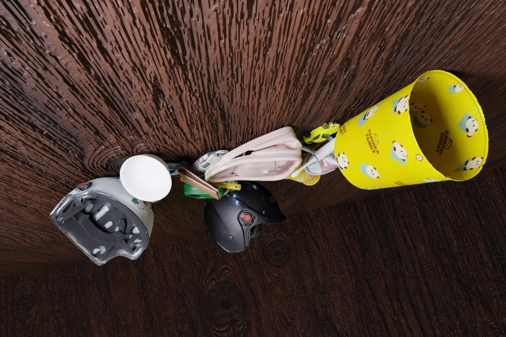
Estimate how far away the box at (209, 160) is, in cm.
111.3
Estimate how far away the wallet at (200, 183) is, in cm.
109.2
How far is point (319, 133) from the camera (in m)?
1.076
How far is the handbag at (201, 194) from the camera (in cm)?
123.7
